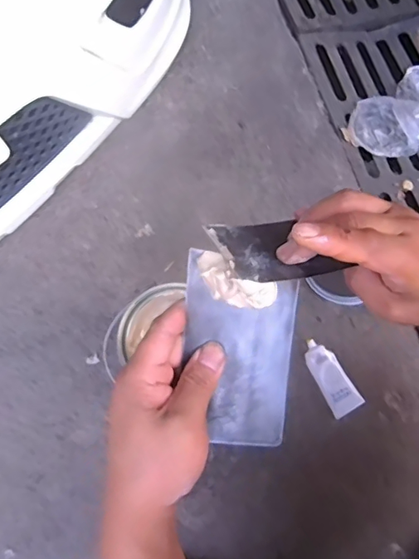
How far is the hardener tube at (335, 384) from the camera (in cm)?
79.8
